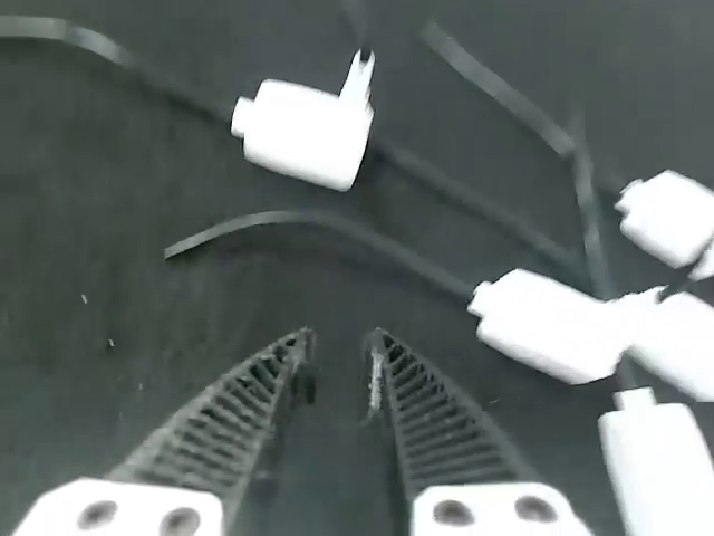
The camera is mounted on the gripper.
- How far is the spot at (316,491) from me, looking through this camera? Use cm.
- 17.3 cm
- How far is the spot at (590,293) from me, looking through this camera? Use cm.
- 21.2 cm
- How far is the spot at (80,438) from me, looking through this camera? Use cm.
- 16.6 cm
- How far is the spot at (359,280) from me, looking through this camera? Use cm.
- 19.8 cm
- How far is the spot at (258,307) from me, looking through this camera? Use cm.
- 18.8 cm
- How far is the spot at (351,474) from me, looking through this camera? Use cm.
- 17.7 cm
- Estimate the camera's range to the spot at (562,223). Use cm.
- 22.1 cm
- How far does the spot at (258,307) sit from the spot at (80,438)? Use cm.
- 7.1 cm
